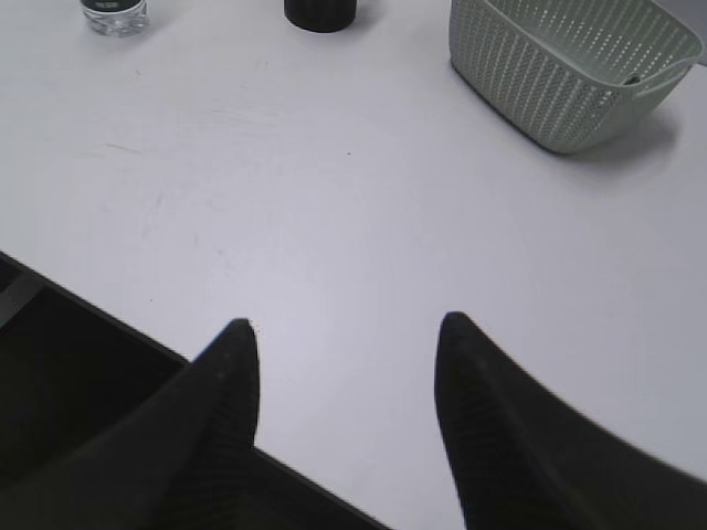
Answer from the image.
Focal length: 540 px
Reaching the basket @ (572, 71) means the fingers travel 18 cm to the right, 2 cm up and 33 cm forward.
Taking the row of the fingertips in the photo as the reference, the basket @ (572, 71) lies above it.
